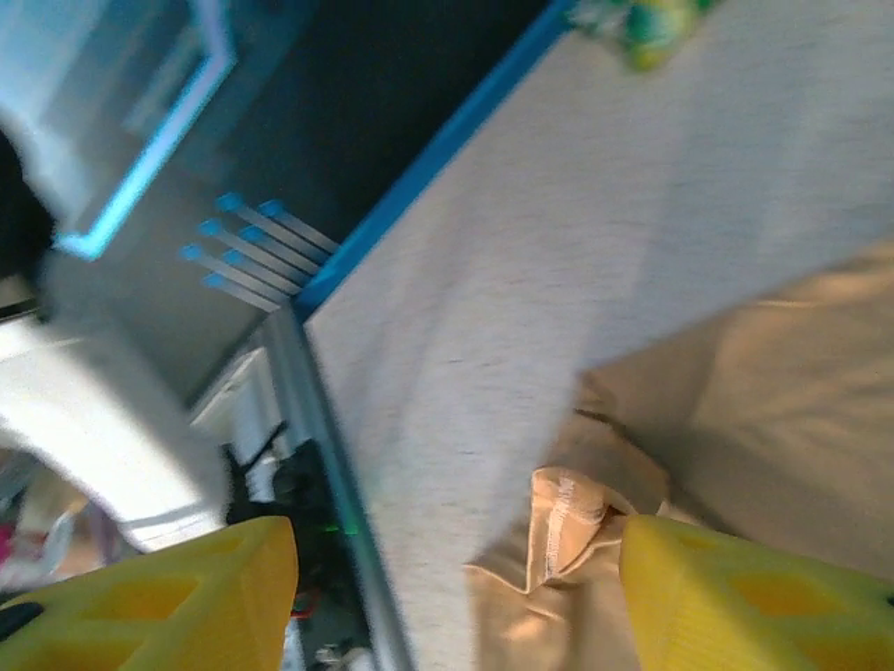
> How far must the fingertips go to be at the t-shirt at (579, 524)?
0.190 m from the fingertips.
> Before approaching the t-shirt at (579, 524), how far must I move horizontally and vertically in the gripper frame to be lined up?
The gripper should go 0.061 m right and 0.125 m down.
